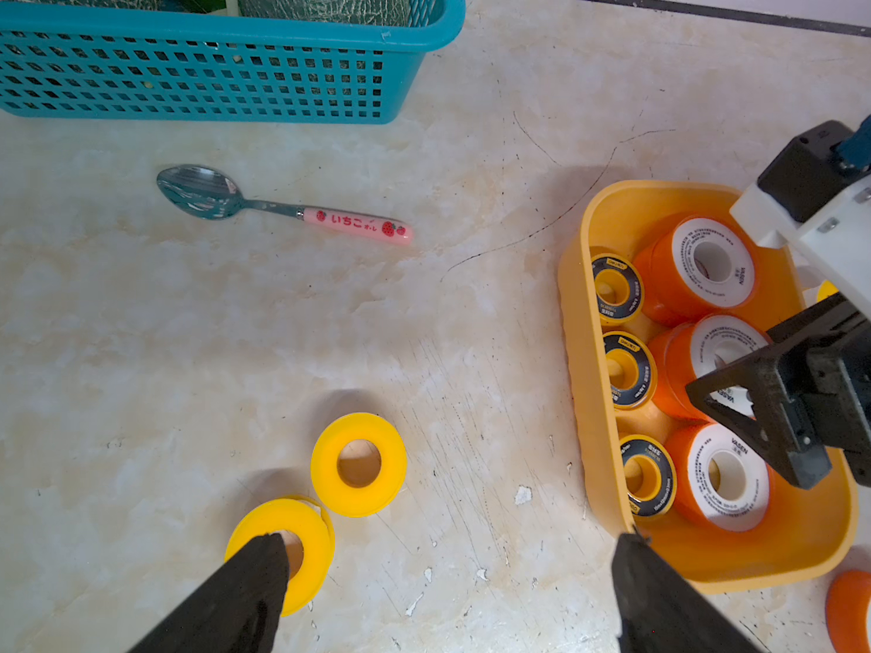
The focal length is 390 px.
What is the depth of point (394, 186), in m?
0.31
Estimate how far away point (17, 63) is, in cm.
22.6
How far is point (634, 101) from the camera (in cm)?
37.4
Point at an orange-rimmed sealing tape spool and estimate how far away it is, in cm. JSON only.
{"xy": [695, 267], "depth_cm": 28.1}
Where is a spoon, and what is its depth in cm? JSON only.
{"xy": [199, 188], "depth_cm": 27.0}
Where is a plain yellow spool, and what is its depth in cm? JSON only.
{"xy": [355, 501], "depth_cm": 23.1}
